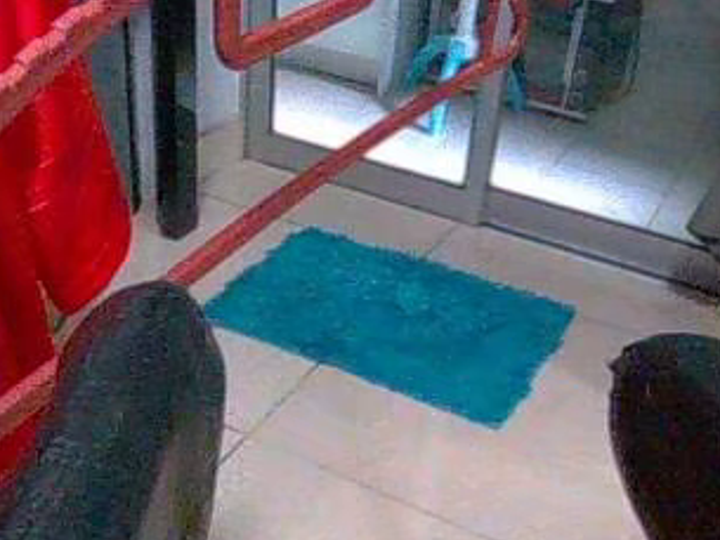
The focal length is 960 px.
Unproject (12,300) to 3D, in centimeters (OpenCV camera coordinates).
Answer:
(-14.1, 1.3, 38.5)

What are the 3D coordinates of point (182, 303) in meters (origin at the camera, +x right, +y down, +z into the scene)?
(-0.018, 0.003, 0.094)

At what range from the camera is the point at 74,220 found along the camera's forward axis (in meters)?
0.410

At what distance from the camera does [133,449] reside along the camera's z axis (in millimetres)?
69

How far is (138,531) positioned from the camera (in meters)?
0.064

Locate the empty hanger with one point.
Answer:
(34,62)

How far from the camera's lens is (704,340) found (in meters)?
0.091

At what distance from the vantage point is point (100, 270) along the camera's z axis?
42.8cm

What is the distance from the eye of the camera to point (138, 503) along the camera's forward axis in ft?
0.215

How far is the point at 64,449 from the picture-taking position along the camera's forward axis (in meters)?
0.068

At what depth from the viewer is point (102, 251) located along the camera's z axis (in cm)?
42.9
